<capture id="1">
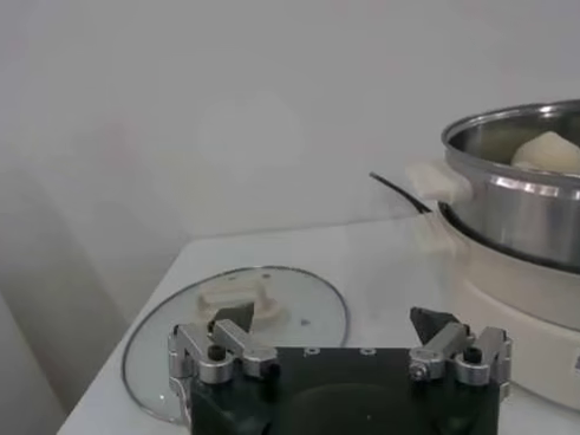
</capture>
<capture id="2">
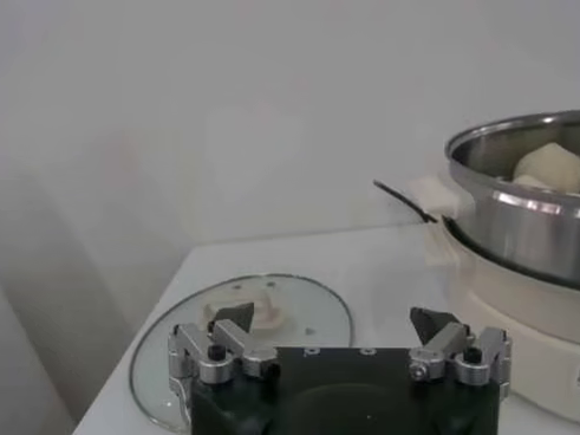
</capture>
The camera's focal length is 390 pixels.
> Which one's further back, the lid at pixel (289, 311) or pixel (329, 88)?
When the lid at pixel (289, 311) and pixel (329, 88) are compared by camera distance, the farther is pixel (329, 88).
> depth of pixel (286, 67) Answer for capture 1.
The distance from the camera to pixel (286, 67) comes out to 24.3 inches.
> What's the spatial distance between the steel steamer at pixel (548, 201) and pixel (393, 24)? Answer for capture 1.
The steel steamer at pixel (548, 201) and pixel (393, 24) are 16.5 inches apart.
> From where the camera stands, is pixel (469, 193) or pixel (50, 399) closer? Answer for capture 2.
Of pixel (469, 193) and pixel (50, 399), the one in front from the camera's view is pixel (469, 193).
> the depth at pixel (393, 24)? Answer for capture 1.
The picture puts pixel (393, 24) at a depth of 22.7 inches.
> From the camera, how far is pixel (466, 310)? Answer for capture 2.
The distance from the camera to pixel (466, 310) is 15.2 inches.
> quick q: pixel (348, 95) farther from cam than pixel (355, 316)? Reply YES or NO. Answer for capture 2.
YES
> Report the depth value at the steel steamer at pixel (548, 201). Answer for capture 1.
The steel steamer at pixel (548, 201) has a depth from the camera of 10.5 inches.
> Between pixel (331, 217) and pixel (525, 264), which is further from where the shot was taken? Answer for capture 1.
Of the pair pixel (525, 264) and pixel (331, 217), the one farther out is pixel (331, 217).
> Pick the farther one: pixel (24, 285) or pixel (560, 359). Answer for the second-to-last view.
Of the pair pixel (24, 285) and pixel (560, 359), the one farther out is pixel (24, 285).
